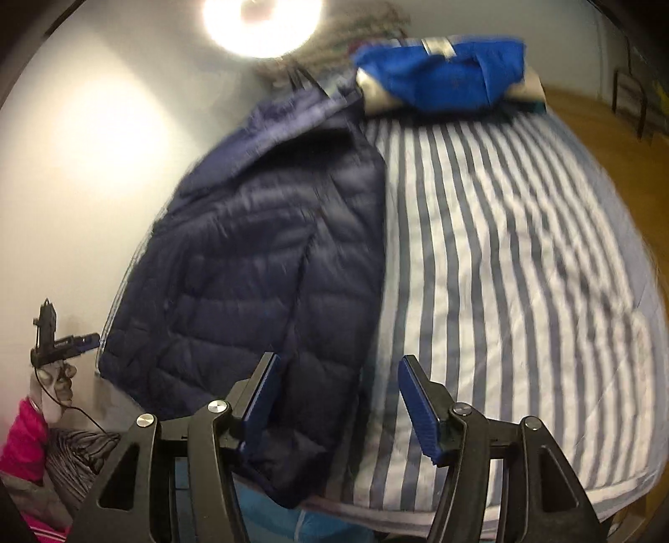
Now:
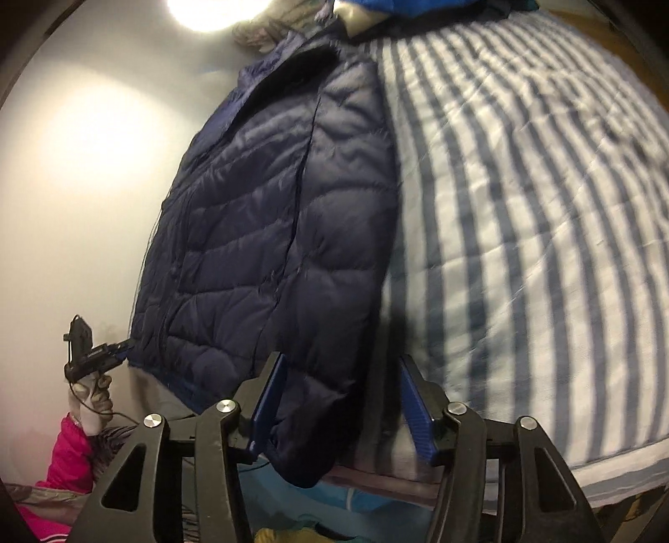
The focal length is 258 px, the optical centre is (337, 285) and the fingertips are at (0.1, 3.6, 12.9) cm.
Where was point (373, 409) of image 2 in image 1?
[341, 459]
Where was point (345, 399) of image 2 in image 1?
[324, 453]
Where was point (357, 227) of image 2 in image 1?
[347, 334]
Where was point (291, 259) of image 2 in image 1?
[289, 340]
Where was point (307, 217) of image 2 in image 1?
[306, 311]
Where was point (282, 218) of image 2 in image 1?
[282, 299]
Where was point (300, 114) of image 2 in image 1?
[308, 195]
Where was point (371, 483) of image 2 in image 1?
[335, 509]
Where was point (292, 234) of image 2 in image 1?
[290, 315]
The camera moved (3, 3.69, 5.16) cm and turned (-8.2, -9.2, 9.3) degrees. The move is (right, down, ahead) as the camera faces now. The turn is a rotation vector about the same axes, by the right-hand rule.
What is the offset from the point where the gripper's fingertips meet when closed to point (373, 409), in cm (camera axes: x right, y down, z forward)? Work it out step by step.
Same point in image 1: (341, 459)
Lens distortion: too large to triangulate
Depth ≈ 13.3 cm
Right of the camera ≈ 2.0 cm
Down from the camera ≈ 7.0 cm
From the fingertips = (right, down, depth) - fingertips = (2.0, 7.0, 13.3) - (0.1, 3.6, 12.9) = (1.9, 3.4, 0.4) cm
Is that point where the fingertips would close? no
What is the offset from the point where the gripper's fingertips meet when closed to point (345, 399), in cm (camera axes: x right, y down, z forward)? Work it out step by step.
Same point in image 1: (324, 453)
Lens distortion: significant, but it mostly cancels in the depth
Without the rotation = (324, 453) rotated by (8.2, 9.2, -9.3) degrees = (388, 403)
Parallax in x = 388 - 345 = 43 px
Pixels from centre = 388 - 337 = 51 px
Depth = (focal length · move right - pixels from centre · move ahead) / parallax = (258 · 3 - 51 · 5.16) / 43 = (774 - 263.16) / 43 = 510.84 / 43 = 11.9 cm
Right of the camera ≈ 0.4 cm
Down from the camera ≈ 5.7 cm
From the fingertips = (right, down, depth) - fingertips = (0.4, 5.7, 11.9) - (0.1, 3.6, 12.9) = (0.3, 2.1, -1.0) cm
Is that point where the fingertips would close? maybe
